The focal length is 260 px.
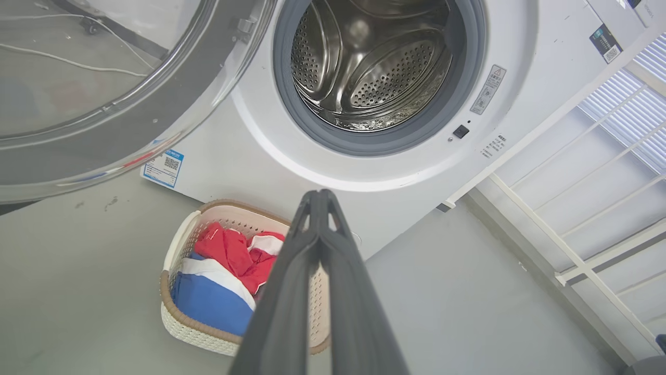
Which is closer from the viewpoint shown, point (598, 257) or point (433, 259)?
point (433, 259)

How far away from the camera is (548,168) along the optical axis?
62.50 inches

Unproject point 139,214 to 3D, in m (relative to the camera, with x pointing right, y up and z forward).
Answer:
(-0.412, -0.078, 0.539)

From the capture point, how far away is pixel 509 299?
3.796 ft

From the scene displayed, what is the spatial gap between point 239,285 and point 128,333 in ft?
0.661

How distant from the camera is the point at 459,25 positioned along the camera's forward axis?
0.386m

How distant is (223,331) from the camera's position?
0.347 m

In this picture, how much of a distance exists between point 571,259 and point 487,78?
182.1 centimetres

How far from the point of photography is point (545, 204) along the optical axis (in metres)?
1.616

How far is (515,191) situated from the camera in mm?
1735

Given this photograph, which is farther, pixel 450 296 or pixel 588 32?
pixel 450 296

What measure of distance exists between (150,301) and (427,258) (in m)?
0.946

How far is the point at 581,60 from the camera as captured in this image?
1.256 feet

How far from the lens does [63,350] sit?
0.346 meters

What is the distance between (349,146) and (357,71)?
38.7cm

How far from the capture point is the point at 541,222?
1.633 m

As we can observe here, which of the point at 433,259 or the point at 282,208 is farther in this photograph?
the point at 433,259

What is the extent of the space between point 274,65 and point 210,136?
0.613 feet

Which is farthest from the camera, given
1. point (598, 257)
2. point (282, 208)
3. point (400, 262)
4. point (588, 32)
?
point (598, 257)

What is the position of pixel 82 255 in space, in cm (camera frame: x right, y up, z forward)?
(-44.4, -13.9, 43.6)

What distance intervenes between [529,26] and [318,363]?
0.711m

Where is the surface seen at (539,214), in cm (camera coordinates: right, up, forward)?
(139.6, -24.2, 164.7)

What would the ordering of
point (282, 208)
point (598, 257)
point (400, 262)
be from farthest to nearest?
point (598, 257), point (400, 262), point (282, 208)
